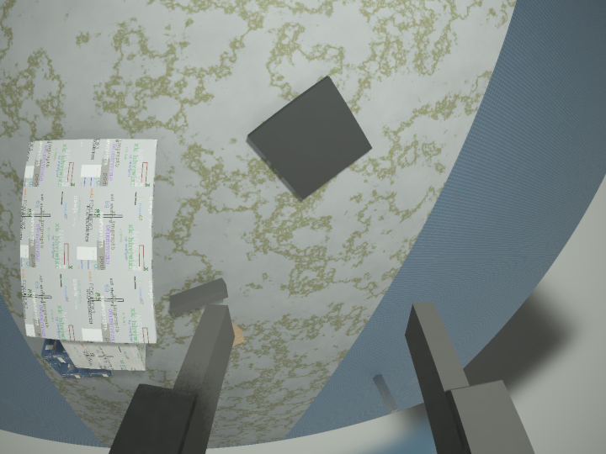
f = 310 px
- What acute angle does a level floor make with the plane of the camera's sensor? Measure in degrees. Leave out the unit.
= 40
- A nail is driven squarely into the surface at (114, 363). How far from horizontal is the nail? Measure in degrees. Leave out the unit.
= 90
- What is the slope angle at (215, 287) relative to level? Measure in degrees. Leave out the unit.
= 90
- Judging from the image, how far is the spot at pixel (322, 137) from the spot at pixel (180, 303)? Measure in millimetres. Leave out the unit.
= 281
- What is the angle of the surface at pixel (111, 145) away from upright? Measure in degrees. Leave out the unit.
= 52
